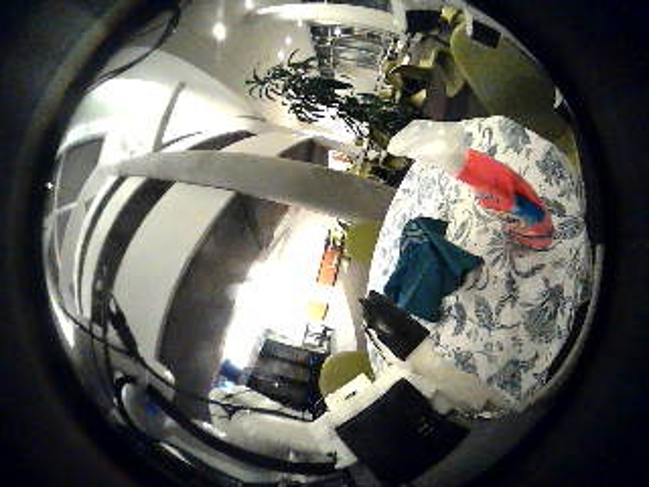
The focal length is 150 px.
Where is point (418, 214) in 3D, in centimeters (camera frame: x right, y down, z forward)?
(35.3, -10.0, 51.7)

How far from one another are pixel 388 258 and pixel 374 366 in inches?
17.99

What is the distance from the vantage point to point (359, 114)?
55.43 inches

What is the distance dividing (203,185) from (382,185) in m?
2.514

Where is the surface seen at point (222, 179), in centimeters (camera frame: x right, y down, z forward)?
(-138.7, -83.7, 178.5)

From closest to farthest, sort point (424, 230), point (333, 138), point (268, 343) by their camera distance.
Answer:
point (424, 230) < point (268, 343) < point (333, 138)

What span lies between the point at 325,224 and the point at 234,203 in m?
3.846

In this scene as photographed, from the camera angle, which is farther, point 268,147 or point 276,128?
point 276,128

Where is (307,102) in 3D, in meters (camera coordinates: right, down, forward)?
(-0.202, -1.683, 1.468)

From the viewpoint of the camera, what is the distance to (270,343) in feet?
10.911

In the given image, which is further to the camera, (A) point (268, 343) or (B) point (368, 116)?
(A) point (268, 343)

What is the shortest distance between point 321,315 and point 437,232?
527.6 centimetres

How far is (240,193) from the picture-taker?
75.83 inches

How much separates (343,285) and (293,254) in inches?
88.29

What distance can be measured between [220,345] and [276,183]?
125.29 inches

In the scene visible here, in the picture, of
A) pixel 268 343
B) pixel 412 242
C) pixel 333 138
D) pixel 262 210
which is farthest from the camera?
pixel 333 138

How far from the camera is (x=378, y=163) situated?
9.641 ft

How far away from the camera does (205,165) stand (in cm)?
173.6

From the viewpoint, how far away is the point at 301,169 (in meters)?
1.765

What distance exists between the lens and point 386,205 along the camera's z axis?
184.0 centimetres

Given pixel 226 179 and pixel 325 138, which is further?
pixel 325 138

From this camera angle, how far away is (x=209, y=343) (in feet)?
6.305

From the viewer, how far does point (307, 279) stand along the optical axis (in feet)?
18.000
